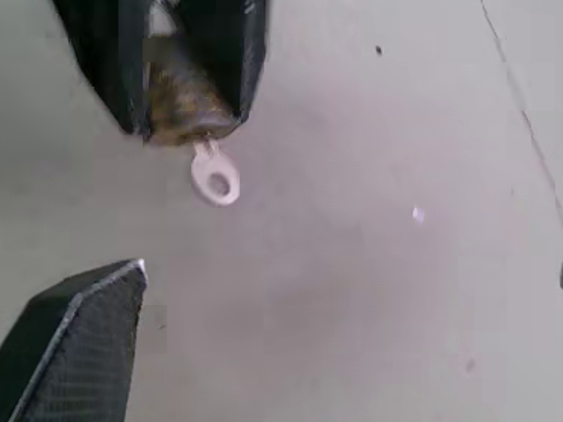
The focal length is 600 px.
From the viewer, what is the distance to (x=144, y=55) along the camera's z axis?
0.124 m

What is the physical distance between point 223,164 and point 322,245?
0.139ft

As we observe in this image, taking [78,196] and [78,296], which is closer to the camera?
[78,296]

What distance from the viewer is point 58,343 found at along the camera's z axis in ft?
0.221

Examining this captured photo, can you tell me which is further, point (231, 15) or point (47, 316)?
point (231, 15)

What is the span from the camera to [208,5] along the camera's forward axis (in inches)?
5.35

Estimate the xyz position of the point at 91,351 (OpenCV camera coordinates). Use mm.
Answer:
(-24, 18, 75)

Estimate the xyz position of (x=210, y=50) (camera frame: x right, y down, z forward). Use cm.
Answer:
(-1.6, -3.7, 13.8)

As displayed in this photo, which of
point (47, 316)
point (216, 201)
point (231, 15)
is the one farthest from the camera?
point (216, 201)

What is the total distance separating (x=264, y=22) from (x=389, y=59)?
0.446ft

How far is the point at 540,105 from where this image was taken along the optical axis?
1.067 ft

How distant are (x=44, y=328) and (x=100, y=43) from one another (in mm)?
67

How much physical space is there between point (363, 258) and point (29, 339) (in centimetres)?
14.9

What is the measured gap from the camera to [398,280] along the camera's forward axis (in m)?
0.211

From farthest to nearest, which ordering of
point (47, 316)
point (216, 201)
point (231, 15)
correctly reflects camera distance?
1. point (216, 201)
2. point (231, 15)
3. point (47, 316)

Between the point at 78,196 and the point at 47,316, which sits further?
the point at 78,196

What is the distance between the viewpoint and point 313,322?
7.16 inches

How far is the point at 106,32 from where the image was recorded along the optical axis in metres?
0.116

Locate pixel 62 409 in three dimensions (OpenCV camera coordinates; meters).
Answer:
(-0.025, 0.022, 0.066)

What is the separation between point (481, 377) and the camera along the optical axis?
212 millimetres

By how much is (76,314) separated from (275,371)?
3.96 inches

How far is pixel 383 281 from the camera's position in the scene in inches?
8.14
